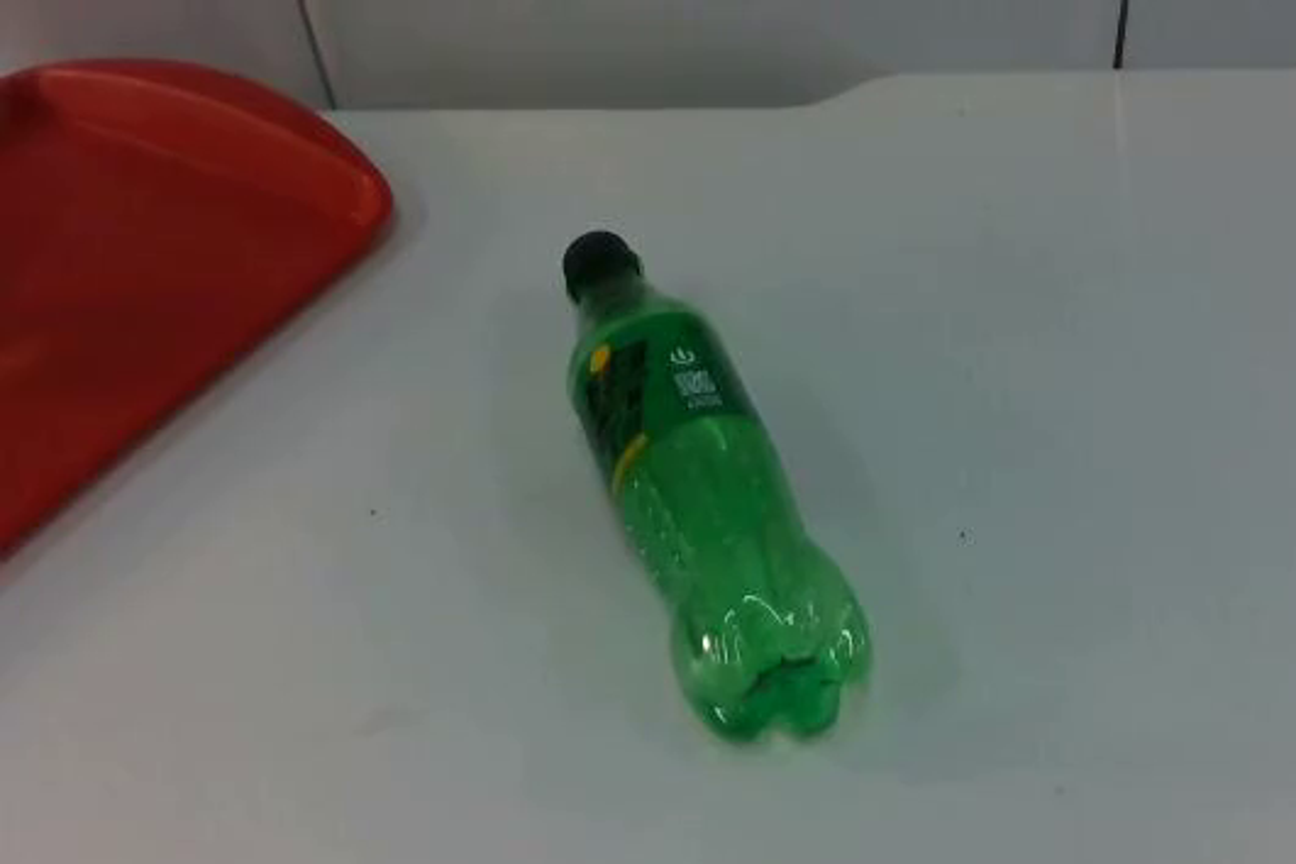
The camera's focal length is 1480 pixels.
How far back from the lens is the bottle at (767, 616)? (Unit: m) 0.449
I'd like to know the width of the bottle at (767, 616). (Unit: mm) 55
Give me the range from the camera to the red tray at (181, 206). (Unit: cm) 67.9
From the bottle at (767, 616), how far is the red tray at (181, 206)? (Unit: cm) 39.8
